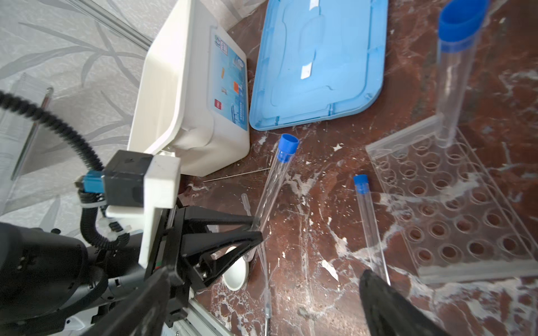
The correct sideways move for the gripper to avoid the blue lid at (318, 81) is to the left.
Gripper direction (vertical, image) to get closer to the blue lid at (318, 81): up.
Horizontally, the blue cap at (288, 144) falls on this side of the gripper in the photo: right
versus the blue cap at (288, 144), the blue lid at (318, 81) in camera depth: farther
In image terms, the vertical direction the blue cap at (288, 144) must move to reach the blue lid at (318, 81) is up.
